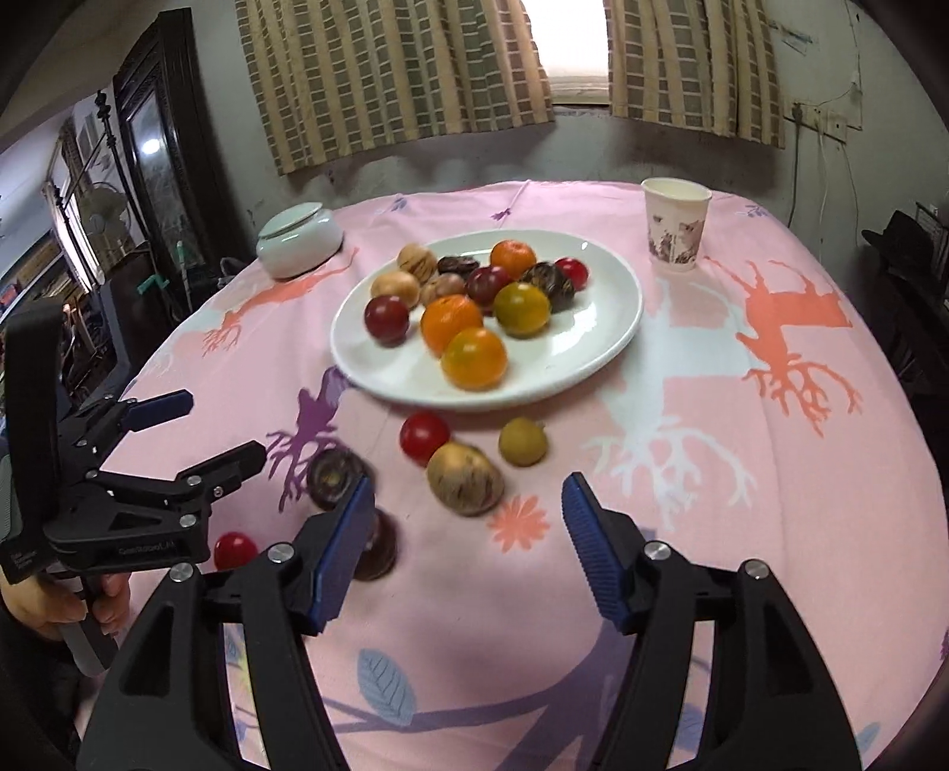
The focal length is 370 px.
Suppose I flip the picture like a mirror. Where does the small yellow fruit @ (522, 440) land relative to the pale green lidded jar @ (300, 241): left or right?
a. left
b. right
a.
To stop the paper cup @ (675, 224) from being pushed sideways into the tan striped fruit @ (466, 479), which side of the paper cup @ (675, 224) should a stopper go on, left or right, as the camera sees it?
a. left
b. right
a.
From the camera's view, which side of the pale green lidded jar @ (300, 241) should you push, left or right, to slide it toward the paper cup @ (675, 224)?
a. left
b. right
a.
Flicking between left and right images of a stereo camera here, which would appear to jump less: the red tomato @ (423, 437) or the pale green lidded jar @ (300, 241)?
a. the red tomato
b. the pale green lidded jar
b.
